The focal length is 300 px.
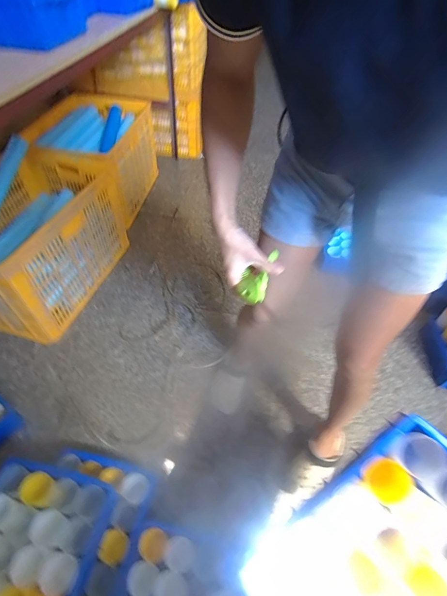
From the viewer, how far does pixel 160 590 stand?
629mm

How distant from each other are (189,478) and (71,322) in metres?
0.711

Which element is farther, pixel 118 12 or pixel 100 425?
pixel 118 12

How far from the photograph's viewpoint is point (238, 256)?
0.489 m

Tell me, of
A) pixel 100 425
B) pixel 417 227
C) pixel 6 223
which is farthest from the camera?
pixel 6 223

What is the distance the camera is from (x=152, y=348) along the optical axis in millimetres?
1124

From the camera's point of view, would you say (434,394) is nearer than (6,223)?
Yes

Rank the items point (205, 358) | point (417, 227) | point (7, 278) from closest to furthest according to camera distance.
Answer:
point (417, 227), point (7, 278), point (205, 358)

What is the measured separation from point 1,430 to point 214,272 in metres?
0.949

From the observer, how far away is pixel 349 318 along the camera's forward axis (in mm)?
1223

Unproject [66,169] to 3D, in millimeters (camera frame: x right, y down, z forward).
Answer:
(-612, -497, 1198)

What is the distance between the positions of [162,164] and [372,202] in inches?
66.76

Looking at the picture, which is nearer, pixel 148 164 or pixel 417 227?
pixel 417 227

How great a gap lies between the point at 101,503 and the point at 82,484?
58 mm

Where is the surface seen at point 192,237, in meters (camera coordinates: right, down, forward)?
(-0.156, -0.304, 1.546)

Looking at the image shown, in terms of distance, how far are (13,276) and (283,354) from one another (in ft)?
2.976

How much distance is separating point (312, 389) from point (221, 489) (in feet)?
1.440

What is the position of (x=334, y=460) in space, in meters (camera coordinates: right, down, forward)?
(0.309, 0.454, 0.834)

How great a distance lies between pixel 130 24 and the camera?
1.174 meters

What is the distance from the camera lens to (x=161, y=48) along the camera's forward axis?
1576 millimetres

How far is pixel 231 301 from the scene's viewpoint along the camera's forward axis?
127.6cm

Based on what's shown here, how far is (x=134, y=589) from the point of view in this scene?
620mm

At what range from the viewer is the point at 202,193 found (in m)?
1.737
